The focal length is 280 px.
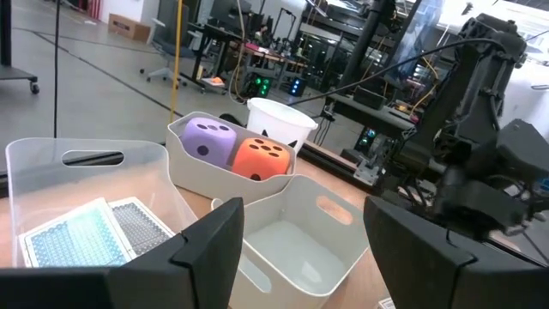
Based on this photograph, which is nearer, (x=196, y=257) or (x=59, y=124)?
(x=196, y=257)

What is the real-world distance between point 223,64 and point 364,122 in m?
3.961

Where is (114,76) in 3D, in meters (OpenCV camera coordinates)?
(-1.996, -0.988, 3.389)

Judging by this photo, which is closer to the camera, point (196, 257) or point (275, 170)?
point (196, 257)

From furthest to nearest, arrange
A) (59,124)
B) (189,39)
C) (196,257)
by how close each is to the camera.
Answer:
(189,39), (59,124), (196,257)

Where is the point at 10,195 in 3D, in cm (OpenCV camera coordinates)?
(-25.1, 3.6, 26.0)

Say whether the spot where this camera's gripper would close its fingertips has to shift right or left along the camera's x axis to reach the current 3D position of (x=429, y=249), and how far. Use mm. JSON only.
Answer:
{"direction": "right", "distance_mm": 27}

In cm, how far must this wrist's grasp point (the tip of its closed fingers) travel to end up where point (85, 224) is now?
23.2

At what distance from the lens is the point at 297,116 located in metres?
0.633

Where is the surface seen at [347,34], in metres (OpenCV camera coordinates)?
(1.159, -1.999, 4.519)

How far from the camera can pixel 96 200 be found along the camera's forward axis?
316 mm

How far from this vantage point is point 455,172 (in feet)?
1.189

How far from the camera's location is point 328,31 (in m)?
4.611

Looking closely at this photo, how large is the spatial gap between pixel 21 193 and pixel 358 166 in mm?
714

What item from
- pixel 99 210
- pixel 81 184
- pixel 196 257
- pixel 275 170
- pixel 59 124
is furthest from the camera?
pixel 59 124

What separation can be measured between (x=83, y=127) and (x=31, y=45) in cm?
212.9

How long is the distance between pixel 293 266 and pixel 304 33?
4.922m

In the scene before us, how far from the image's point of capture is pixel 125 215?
298 mm

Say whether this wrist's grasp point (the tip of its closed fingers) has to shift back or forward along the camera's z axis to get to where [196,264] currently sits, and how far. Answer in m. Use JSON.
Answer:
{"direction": "back", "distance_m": 0.049}

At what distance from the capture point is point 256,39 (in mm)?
4589

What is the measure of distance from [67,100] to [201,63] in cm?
218.6

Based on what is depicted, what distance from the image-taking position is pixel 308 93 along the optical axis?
195.04 inches

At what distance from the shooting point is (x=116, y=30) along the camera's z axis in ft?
17.523

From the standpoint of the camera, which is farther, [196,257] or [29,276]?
[196,257]

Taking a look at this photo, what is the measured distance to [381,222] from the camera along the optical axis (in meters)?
0.091

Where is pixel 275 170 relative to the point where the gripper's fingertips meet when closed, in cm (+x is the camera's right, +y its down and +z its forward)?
(-1.2, 0.0, 30.2)

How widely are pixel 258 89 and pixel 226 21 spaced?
1.294m
